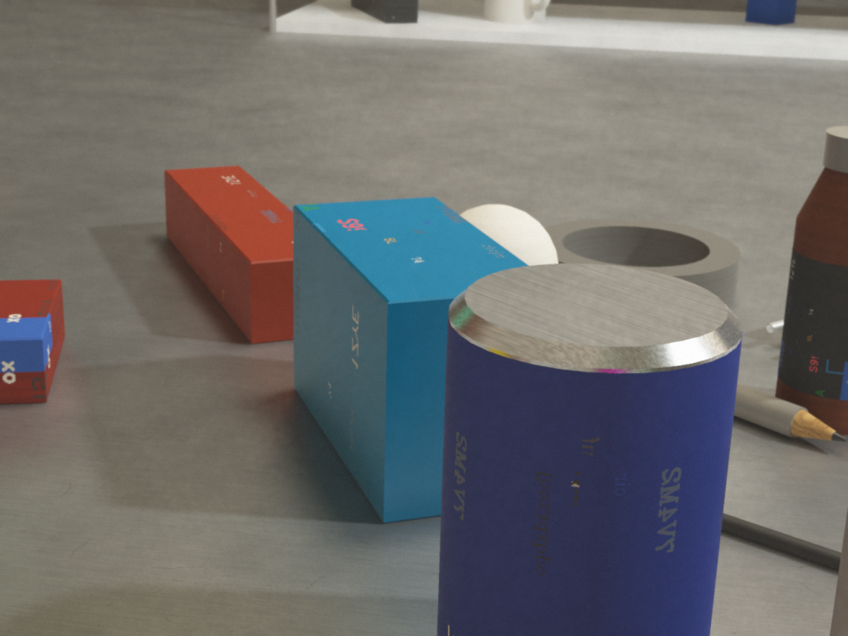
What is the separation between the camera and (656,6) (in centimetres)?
200.3

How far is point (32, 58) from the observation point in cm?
139.7

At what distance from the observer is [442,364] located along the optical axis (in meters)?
0.453

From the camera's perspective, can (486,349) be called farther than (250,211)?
No

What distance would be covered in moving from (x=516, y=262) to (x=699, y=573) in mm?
166

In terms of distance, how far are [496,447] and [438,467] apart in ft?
0.446

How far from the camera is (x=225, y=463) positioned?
50.8 cm

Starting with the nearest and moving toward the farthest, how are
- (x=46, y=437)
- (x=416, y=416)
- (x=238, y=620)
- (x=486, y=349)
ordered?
(x=486, y=349) < (x=238, y=620) < (x=416, y=416) < (x=46, y=437)

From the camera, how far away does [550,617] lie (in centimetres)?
33.7

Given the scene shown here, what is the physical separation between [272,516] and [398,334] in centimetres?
8.0

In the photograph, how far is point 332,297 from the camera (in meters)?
0.505

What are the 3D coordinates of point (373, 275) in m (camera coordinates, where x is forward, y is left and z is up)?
(0.465, 0.017, 0.014)

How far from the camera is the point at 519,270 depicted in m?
0.371

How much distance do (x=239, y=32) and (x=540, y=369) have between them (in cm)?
137.4

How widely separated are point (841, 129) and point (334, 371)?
0.717 feet

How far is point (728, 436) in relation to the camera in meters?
0.342

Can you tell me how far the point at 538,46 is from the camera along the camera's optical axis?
5.158 ft

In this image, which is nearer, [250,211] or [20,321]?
[20,321]

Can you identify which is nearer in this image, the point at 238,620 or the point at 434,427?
the point at 238,620

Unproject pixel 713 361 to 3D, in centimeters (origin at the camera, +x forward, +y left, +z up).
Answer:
(32.4, -6.8, -1.0)

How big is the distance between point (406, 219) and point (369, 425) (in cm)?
9.9

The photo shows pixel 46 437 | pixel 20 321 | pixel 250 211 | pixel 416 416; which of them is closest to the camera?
pixel 416 416

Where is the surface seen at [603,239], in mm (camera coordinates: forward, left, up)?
(748, -98, 43)
